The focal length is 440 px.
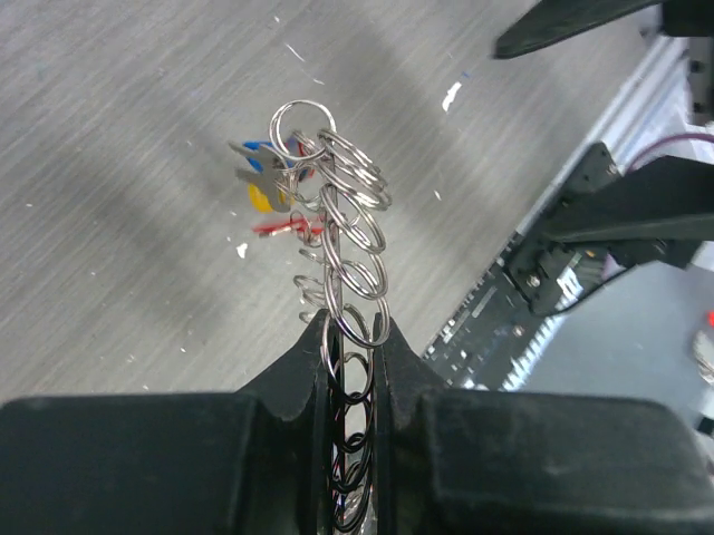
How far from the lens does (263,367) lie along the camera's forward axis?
342 millimetres

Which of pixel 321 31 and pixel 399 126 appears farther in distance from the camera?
pixel 399 126

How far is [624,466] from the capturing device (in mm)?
31

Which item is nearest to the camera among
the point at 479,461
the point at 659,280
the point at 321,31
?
the point at 479,461

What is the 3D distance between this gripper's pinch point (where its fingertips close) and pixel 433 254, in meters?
0.269

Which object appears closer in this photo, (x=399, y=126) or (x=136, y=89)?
(x=136, y=89)

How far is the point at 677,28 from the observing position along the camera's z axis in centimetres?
18.4

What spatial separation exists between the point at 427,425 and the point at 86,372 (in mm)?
310

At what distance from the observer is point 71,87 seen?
0.870 ft

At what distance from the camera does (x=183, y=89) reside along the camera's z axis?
29.4 cm

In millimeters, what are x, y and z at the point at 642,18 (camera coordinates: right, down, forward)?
(339, -300, 516)

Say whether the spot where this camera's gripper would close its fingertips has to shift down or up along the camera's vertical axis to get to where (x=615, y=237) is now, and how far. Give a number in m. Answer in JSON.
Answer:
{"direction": "up", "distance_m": 0.032}

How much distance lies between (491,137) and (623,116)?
0.708ft

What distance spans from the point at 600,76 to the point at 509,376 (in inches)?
13.93

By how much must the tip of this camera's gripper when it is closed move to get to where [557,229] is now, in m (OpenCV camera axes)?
(0.099, -0.037, 0.062)

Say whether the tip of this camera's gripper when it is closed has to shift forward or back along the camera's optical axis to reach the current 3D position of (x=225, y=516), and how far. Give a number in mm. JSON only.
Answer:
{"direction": "back", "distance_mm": 116}

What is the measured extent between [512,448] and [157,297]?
30.8 centimetres

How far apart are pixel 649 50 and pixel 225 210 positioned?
54.9 cm

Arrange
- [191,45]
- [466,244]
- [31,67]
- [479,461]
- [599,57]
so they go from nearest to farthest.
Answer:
[479,461], [31,67], [191,45], [466,244], [599,57]

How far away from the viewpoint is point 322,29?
1.099 feet

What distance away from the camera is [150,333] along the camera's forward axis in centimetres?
30.1

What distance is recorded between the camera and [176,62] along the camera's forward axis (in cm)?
29.1

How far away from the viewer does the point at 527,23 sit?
161 millimetres

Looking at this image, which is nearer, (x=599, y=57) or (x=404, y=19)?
(x=404, y=19)

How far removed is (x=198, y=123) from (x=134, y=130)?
41 mm

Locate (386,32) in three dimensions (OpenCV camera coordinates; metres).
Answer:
(0.024, -0.196, 0.360)

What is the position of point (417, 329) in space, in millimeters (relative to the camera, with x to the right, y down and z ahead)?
(56, 55, 408)
